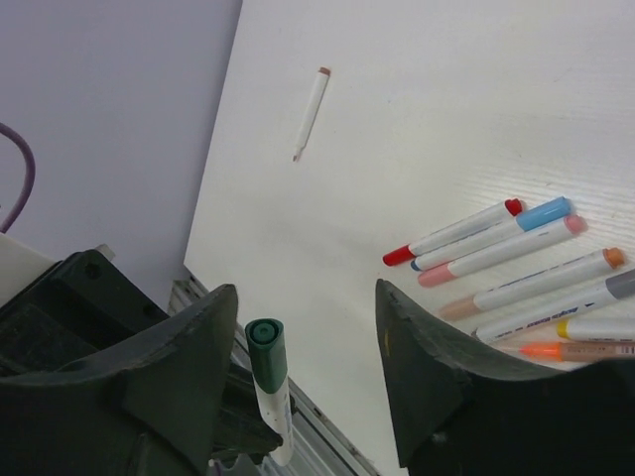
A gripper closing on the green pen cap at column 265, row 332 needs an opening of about 1 centimeter.
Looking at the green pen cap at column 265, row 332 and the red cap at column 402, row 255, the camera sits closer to the green pen cap.
